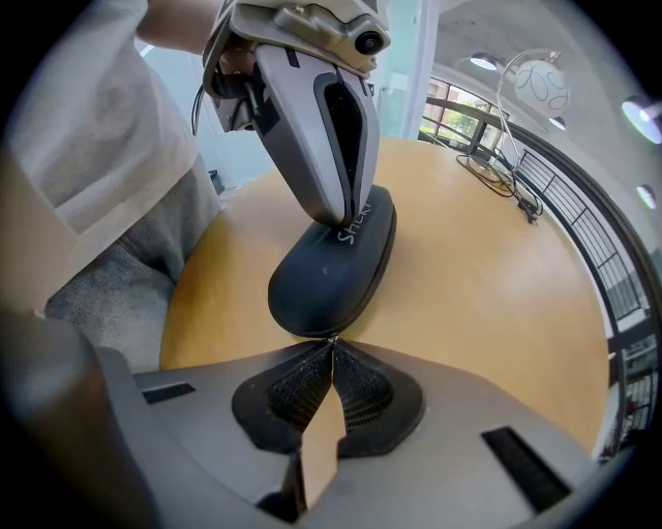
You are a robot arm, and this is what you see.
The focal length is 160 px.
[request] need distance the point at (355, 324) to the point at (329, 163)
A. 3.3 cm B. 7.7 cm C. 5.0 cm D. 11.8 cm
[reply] D.
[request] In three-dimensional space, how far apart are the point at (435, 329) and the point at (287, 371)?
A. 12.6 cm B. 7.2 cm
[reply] A.
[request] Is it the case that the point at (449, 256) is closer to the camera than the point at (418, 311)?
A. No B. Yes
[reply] A.
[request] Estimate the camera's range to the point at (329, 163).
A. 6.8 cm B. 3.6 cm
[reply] A.
